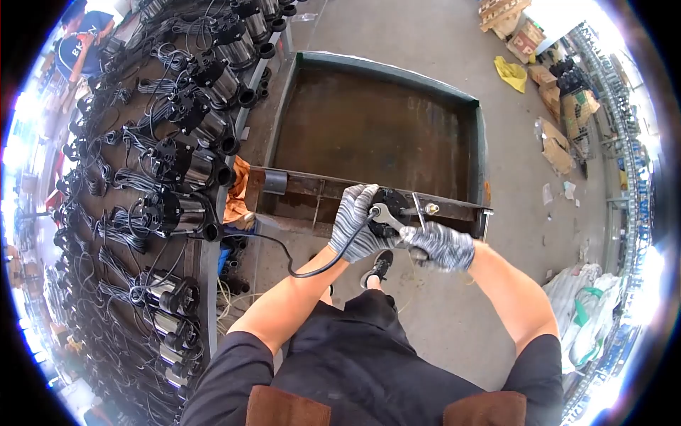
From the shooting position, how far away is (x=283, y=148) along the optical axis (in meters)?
0.754

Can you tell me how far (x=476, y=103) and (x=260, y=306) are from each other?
3.095 ft

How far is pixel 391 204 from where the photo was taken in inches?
15.04

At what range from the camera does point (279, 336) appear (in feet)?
1.049

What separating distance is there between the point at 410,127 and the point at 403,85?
0.172m

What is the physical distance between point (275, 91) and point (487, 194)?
76.0cm

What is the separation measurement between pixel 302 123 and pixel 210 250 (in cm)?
53.2

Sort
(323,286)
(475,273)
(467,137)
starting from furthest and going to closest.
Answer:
(467,137)
(323,286)
(475,273)

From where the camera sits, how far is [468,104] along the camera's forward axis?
66.5 cm

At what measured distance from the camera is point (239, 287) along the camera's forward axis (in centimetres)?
127.4

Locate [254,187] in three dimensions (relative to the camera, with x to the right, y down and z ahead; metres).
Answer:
(-0.217, -0.060, 0.560)

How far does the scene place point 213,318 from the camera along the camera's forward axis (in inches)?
21.82

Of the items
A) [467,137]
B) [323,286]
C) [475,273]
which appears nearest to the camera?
[475,273]

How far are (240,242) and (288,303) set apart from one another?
108.0 cm

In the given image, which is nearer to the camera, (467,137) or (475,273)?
(475,273)

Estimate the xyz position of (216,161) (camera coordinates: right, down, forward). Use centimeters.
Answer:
(-32.4, -13.1, 52.5)

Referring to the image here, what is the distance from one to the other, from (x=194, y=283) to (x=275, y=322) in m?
0.347

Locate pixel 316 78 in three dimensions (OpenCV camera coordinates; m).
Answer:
(-0.069, -0.500, 0.723)

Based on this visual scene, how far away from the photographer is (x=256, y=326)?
306 mm

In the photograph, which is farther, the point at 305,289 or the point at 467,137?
the point at 467,137

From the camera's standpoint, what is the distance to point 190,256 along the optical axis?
0.546 m

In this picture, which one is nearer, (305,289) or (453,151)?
(305,289)

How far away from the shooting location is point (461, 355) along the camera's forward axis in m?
1.306
